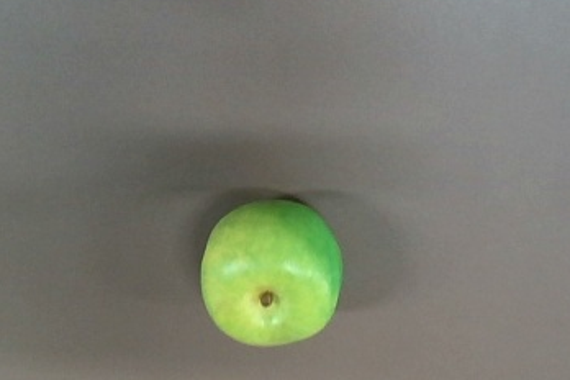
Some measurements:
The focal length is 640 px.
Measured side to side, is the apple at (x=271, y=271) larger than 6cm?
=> yes
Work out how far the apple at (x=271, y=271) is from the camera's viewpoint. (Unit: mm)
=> 328mm
